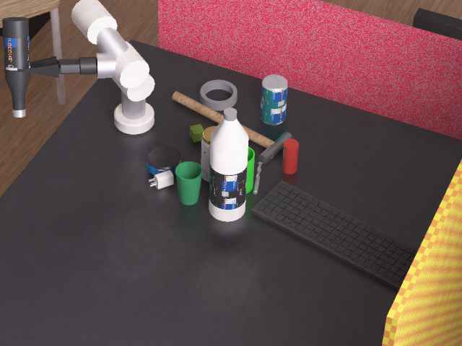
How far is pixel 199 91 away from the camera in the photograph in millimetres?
3547

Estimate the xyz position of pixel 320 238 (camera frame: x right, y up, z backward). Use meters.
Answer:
(0.210, -0.154, -3.146)

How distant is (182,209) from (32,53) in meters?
2.022

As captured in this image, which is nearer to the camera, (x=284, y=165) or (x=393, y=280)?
(x=393, y=280)

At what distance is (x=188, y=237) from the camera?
10.368ft

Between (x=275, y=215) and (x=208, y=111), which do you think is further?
(x=208, y=111)

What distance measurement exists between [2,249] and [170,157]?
0.479 metres

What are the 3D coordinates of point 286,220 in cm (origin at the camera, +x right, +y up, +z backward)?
(13.3, -11.4, -318.4)

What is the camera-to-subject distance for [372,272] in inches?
121.10

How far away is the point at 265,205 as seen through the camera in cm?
322.1

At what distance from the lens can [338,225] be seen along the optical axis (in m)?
3.178

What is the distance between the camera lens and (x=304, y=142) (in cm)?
341.2

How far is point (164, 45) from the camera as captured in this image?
154.90 inches

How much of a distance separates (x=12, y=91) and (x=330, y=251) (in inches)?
32.83

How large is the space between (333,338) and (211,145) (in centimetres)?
52.3

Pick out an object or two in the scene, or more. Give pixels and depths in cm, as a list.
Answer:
- hammer (253, 135): 339.2 cm

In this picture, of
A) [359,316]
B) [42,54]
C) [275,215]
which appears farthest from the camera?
[42,54]

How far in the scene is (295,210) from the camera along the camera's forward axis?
10.535 feet
